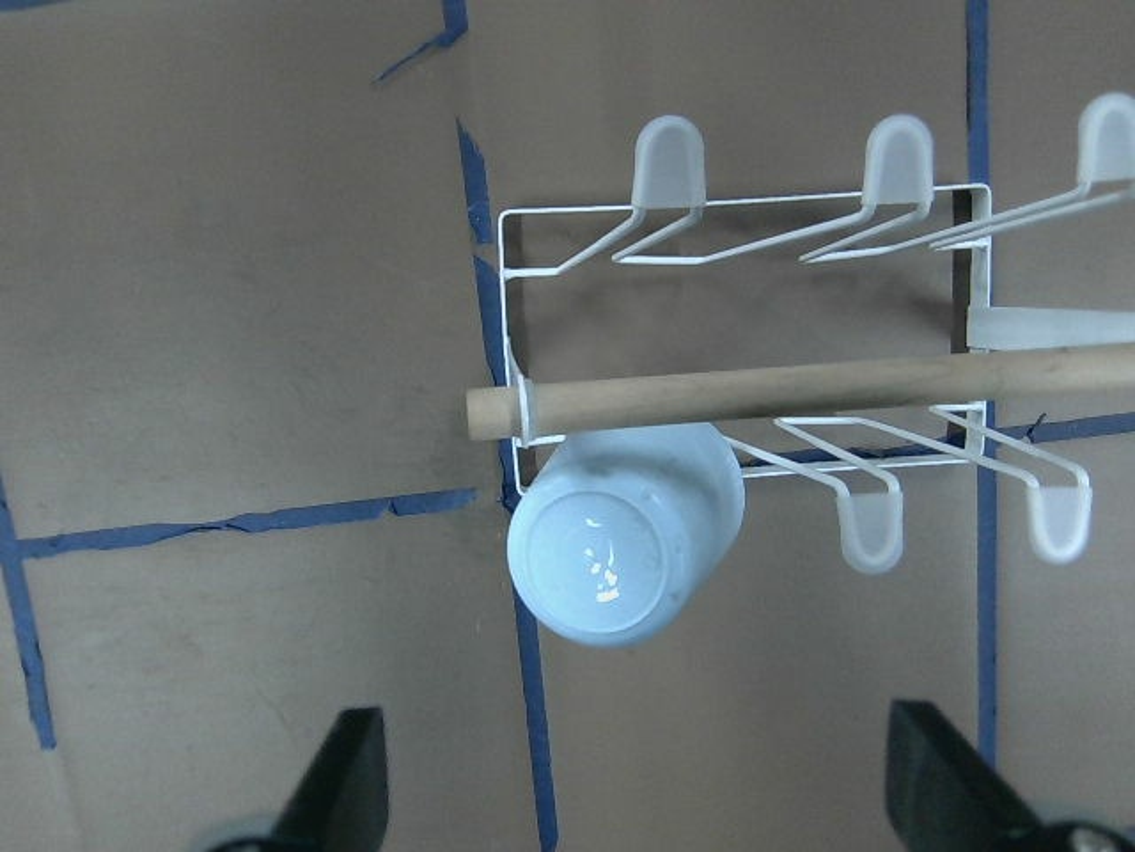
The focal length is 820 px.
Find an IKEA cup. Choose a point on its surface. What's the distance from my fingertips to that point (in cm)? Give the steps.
Where the fingertips would meet: pixel (633, 729), depth ≈ 16.0 cm
IKEA cup: pixel (628, 515), depth ≈ 22.0 cm
Ahead = object depth - fingertip depth = 22.0 - 16.0 = 6.0 cm
Right of the fingertips ≈ 0.3 cm
Down from the fingertips ≈ -3.5 cm
Straight-line distance = sqrt(ahead^2 + right^2 + down^2) = sqrt(6.0^2 + 0.3^2 + (-3.5)^2) = 7.0 cm
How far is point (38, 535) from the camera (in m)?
0.38
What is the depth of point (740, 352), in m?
0.39
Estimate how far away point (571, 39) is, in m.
0.36
